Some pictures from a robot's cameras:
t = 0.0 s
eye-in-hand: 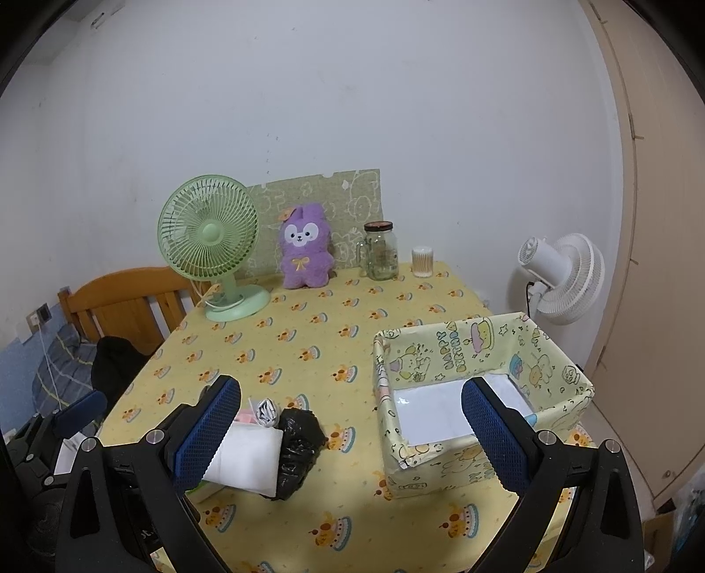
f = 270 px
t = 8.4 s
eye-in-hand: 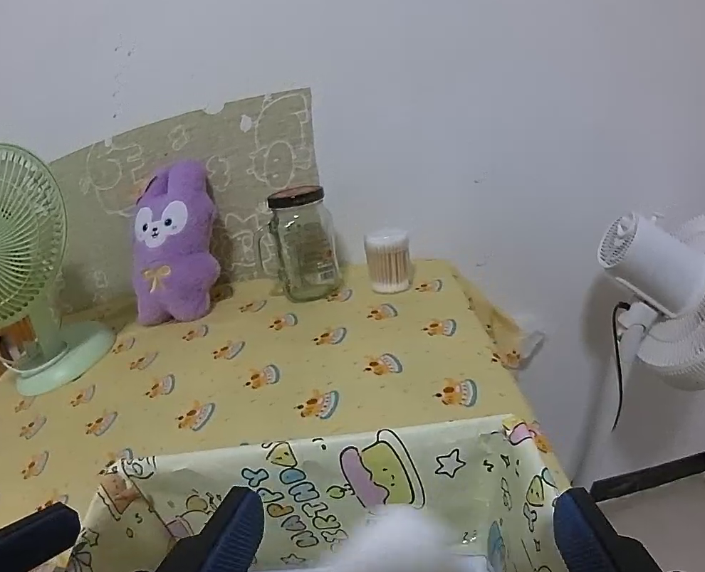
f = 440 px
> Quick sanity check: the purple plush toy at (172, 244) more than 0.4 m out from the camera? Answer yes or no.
Yes
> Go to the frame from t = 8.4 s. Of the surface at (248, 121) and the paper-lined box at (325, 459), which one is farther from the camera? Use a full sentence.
Of the pair the paper-lined box at (325, 459) and the surface at (248, 121), the one farther out is the surface at (248, 121).
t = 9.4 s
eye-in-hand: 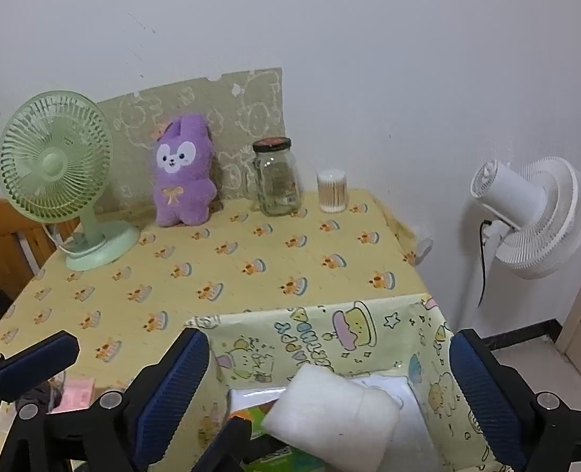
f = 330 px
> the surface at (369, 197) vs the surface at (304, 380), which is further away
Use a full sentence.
For the surface at (369, 197) versus the surface at (304, 380), the deeper object is the surface at (369, 197).
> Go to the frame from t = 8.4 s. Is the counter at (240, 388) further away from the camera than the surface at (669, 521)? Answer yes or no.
No
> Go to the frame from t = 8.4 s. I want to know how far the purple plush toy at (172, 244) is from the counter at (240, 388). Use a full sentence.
The distance separating the purple plush toy at (172, 244) and the counter at (240, 388) is roughly 0.256 m.
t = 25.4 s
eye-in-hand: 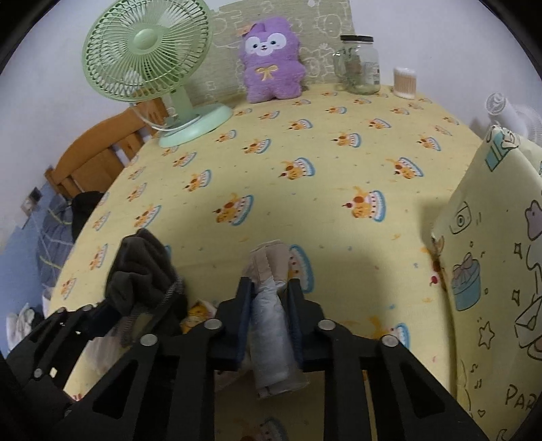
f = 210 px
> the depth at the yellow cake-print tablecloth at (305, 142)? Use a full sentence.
The yellow cake-print tablecloth at (305, 142) lies at roughly 0.238 m from the camera.
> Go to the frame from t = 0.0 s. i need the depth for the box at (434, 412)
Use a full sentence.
The box at (434, 412) has a depth from the camera of 0.287 m.
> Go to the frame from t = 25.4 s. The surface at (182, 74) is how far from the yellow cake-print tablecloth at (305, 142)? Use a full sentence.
From the yellow cake-print tablecloth at (305, 142) to the surface at (182, 74) it is 0.235 m.
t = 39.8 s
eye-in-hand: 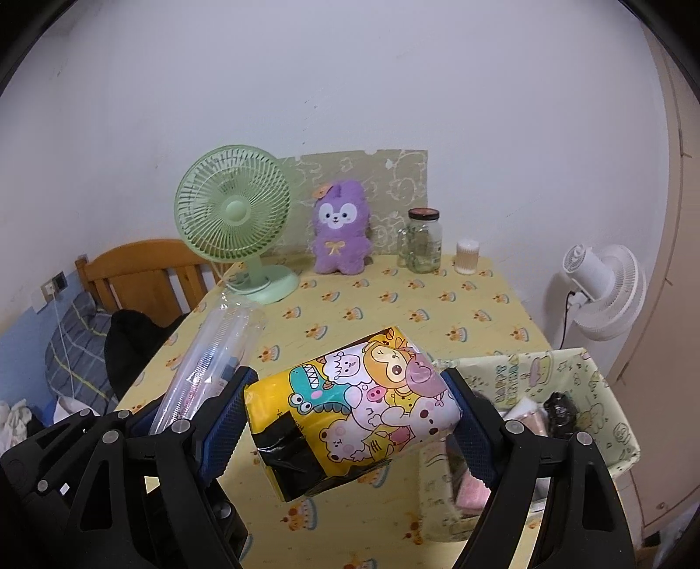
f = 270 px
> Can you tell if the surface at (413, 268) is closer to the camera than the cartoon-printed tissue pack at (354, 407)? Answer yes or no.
No
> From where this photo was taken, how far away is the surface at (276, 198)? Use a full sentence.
The photo places the surface at (276, 198) at a depth of 0.439 m.
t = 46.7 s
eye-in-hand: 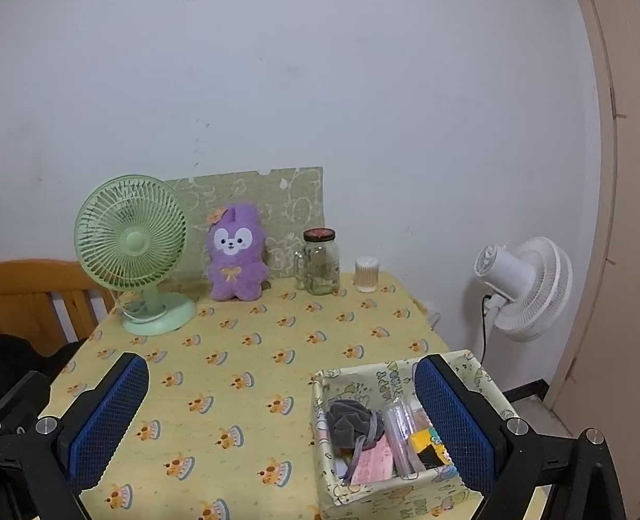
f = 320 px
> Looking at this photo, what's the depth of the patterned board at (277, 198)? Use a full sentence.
The range from the camera to the patterned board at (277, 198) is 0.769 m.
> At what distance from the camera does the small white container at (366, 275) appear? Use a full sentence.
The distance from the camera to the small white container at (366, 275) is 0.732 m.
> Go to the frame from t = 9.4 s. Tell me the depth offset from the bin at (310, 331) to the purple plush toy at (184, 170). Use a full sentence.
The purple plush toy at (184, 170) is farther from the camera than the bin at (310, 331) by 0.356 m.
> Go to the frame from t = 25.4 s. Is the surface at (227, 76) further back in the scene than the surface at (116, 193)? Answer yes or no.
Yes
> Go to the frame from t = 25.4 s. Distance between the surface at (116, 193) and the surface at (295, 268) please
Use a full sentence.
The distance separating the surface at (116, 193) and the surface at (295, 268) is roughly 0.335 m.
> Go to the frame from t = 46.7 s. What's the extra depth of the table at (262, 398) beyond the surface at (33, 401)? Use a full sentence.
With the surface at (33, 401) set to zero depth, the table at (262, 398) sits at 0.338 m.
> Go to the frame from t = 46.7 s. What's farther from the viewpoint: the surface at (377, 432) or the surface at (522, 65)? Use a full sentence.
As for the surface at (377, 432) and the surface at (522, 65), the farther away is the surface at (522, 65).
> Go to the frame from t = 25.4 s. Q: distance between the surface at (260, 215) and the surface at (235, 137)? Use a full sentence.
Between the surface at (260, 215) and the surface at (235, 137), the distance is 0.177 m.
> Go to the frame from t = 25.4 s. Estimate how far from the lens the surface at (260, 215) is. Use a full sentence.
The distance between the lens and the surface at (260, 215) is 0.176 m.
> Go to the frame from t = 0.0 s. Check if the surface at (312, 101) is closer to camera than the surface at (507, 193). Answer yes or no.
Yes
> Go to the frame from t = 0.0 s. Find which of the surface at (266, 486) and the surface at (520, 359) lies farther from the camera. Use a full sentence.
Of the surface at (266, 486) and the surface at (520, 359), the one sitting further away is the surface at (520, 359).
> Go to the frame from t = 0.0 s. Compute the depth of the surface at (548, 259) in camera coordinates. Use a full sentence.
The camera sees the surface at (548, 259) at a depth of 0.592 m.
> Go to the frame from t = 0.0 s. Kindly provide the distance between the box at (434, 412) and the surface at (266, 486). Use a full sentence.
The 3D distance between the box at (434, 412) and the surface at (266, 486) comes to 0.198 m.
